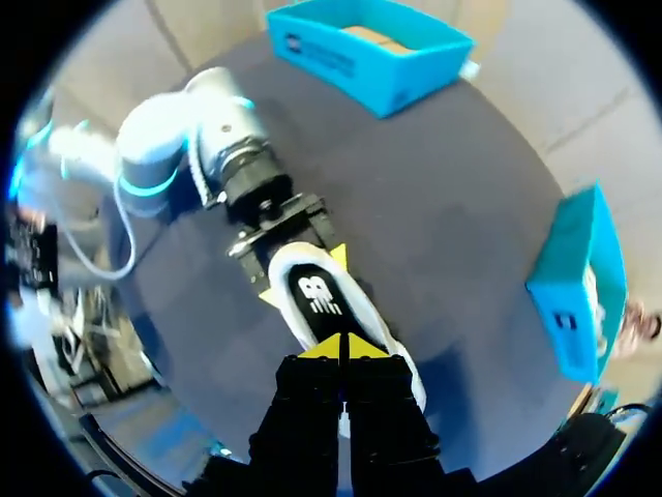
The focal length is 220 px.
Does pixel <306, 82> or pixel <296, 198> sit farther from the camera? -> pixel <306, 82>
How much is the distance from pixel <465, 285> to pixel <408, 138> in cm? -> 26.7 centimetres
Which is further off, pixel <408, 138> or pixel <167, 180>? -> pixel <408, 138>
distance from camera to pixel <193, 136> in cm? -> 19.5 centimetres
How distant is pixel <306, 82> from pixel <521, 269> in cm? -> 56.8 centimetres
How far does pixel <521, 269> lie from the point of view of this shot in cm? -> 31.3 centimetres
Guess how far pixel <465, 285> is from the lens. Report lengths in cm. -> 30.5 centimetres
